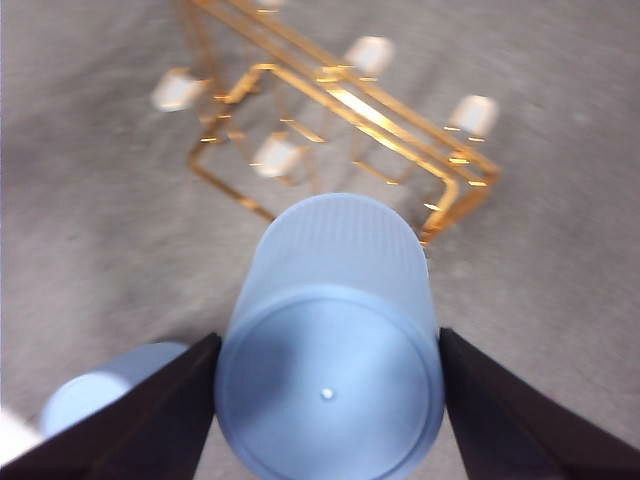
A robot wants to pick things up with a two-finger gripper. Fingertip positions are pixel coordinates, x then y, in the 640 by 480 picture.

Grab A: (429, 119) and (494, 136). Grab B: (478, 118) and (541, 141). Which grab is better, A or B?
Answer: A

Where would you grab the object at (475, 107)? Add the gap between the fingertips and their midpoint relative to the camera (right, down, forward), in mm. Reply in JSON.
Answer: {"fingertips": [[434, 119], [486, 146]], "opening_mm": 41, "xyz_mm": [93, -74, 317]}

